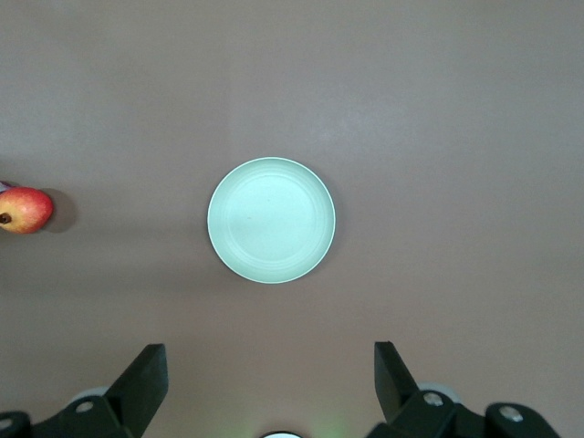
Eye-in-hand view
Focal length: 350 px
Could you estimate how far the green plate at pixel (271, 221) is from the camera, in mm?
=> about 641 mm
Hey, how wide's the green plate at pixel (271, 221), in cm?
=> about 22.8 cm
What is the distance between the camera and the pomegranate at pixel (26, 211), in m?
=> about 0.575 m
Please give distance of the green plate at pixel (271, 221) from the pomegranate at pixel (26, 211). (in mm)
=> about 406 mm
